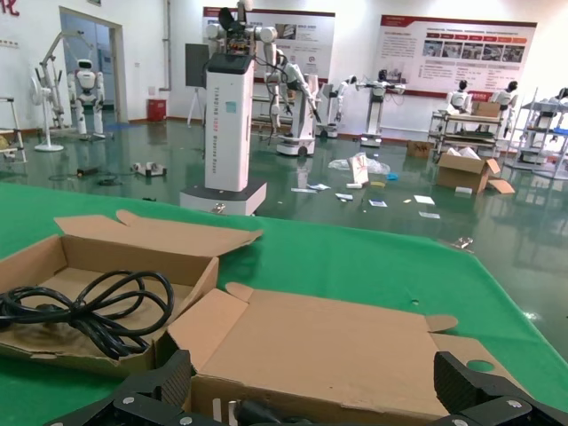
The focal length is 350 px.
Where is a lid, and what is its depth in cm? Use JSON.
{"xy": [178, 232], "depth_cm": 65.6}
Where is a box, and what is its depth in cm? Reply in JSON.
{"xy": [328, 361], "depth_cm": 34.0}
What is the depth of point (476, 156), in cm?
444.3
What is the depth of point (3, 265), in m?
0.426
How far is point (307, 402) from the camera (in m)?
0.276
